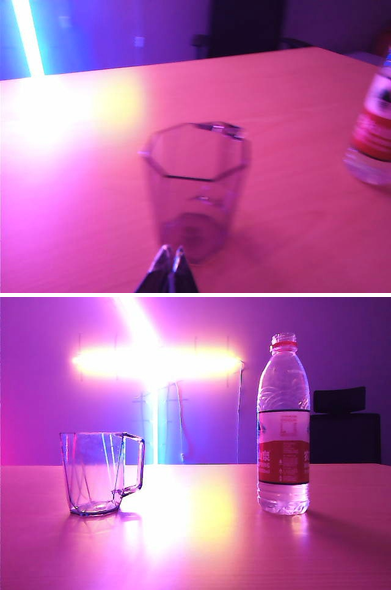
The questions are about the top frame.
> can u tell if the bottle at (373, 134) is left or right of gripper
Right.
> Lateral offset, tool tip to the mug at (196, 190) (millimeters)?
Best guess: 5 mm right.
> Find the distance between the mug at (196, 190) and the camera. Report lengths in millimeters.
188 mm.
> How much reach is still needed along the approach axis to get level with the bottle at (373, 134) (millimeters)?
It's 222 mm.
